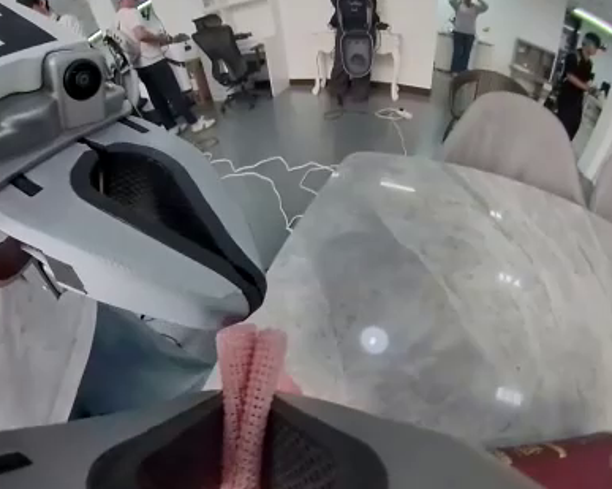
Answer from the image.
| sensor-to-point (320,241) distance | 0.243 m |
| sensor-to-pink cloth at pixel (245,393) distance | 0.079 m |
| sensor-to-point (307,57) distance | 2.771 m |
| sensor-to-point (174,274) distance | 0.064 m |
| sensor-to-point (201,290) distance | 0.067 m |
